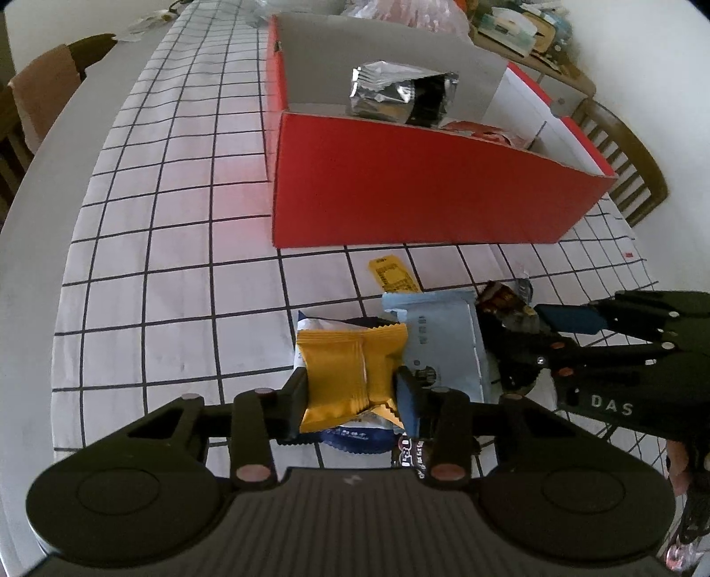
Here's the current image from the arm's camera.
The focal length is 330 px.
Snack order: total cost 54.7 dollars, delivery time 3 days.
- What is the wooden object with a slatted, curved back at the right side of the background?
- It is a wooden chair.
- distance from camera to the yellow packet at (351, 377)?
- approx. 13.4 cm
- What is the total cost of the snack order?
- 54.7 dollars
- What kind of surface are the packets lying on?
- A table with a white checked cloth
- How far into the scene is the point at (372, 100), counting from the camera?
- approx. 12.9 cm
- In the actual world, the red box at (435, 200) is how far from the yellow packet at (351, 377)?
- approx. 12.7 cm
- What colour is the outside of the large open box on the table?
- Red
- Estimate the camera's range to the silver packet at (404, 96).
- approx. 12.8 cm
